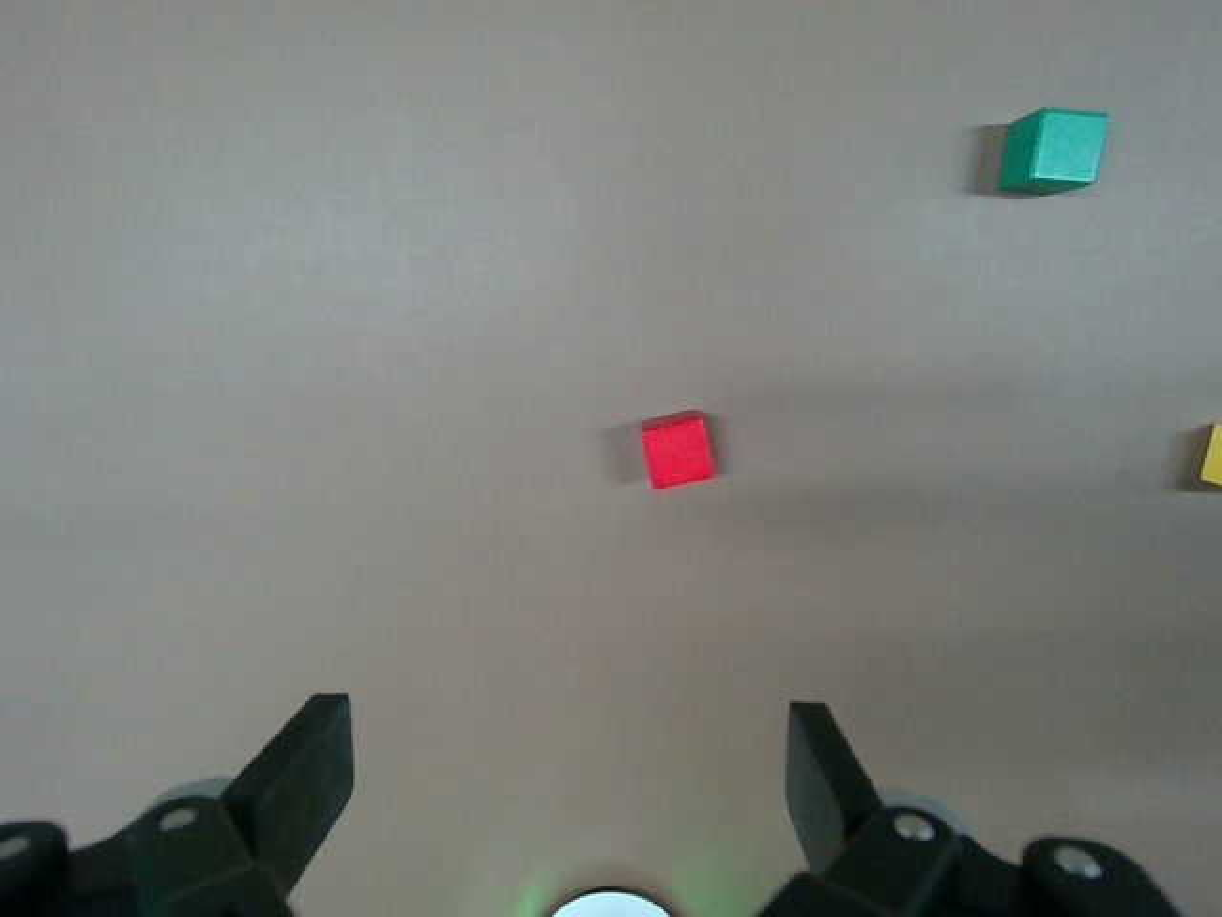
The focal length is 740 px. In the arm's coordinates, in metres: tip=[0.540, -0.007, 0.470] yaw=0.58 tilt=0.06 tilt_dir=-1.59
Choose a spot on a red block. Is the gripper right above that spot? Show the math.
Red block: pixel (676, 438)
Where the gripper would land: (624, 463)
Error right in the image ~ 0.043 m
Error up in the image ~ 0.025 m
Image right, in the arm's axes = (cos(yaw), sin(yaw)) = (cos(0.58), sin(0.58)) = (0.836, 0.548)
Image up, in the arm's axes = (-sin(yaw), cos(yaw)) = (-0.548, 0.836)
Move = error right * image right + error up * image up = 0.043 * (0.836, 0.548) + 0.025 * (-0.548, 0.836) = (0.022, 0.044) m
New position = tip + move = (0.540, -0.007) + (0.022, 0.044) = (0.562, 0.037) m
Distance to move = sqrt(0.022**2 + 0.044**2) = 0.049 m
Lined up (within 0.02 m)? 0.049 >= 0.02, so no
